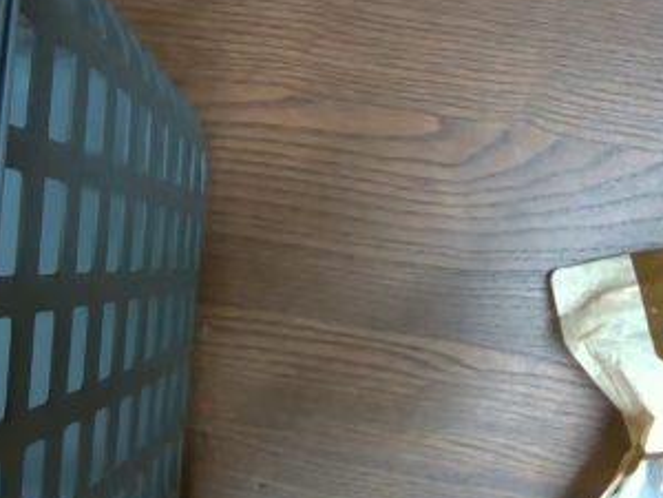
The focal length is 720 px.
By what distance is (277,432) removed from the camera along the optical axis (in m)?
0.418

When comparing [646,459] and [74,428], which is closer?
[74,428]

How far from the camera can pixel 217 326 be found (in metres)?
0.425

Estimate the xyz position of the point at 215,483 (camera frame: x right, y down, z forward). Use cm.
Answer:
(-6.6, 13.7, 42.3)

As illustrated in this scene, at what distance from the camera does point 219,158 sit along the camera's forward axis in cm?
42.9

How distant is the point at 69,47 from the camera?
215mm

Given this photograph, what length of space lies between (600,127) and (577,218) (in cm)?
5.3

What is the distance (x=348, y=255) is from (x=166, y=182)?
0.120m

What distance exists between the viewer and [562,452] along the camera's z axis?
39.1cm

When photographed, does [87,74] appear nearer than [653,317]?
Yes

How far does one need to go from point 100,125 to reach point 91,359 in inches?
3.04

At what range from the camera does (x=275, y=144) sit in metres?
0.424

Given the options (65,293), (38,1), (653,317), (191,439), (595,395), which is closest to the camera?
(38,1)

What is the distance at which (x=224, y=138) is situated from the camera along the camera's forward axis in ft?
1.407

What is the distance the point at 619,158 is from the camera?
392 millimetres

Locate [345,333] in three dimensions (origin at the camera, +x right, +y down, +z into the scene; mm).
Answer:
(9, 49, 414)

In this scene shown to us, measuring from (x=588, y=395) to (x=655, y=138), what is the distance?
0.150 m

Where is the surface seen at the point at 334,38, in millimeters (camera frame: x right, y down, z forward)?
(4, -119, 421)

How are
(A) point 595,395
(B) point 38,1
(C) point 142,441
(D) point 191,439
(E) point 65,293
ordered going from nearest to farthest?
(B) point 38,1, (E) point 65,293, (C) point 142,441, (A) point 595,395, (D) point 191,439

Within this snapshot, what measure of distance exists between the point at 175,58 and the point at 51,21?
0.239 metres

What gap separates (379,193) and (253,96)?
91 mm

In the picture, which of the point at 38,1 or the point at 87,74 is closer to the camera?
the point at 38,1

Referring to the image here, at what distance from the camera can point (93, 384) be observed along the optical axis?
0.252 metres
